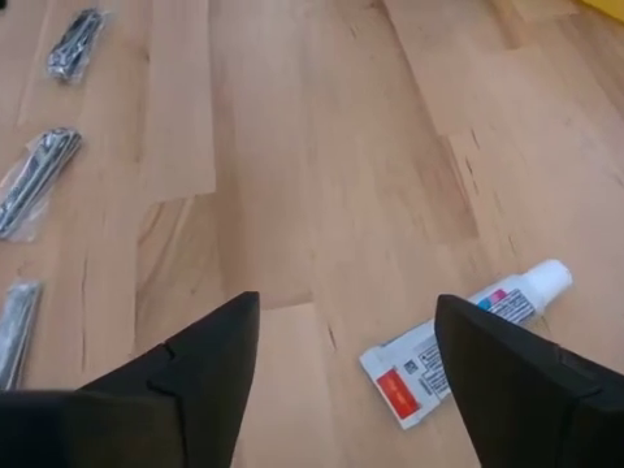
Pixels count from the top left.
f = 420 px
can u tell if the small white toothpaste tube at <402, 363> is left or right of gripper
I'd say right.

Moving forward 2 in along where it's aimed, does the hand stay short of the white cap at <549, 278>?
Yep

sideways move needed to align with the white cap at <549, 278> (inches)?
From here, 3.7 in to the right.

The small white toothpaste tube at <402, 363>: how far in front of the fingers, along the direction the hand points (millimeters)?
59 mm or so.

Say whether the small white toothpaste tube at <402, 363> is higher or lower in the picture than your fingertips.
In the picture, the small white toothpaste tube at <402, 363> appears lower than the fingertips.

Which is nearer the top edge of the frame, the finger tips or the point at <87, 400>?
The finger tips are nearer the top of the frame than the point at <87, 400>.

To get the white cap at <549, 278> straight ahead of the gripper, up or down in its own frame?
It's down.

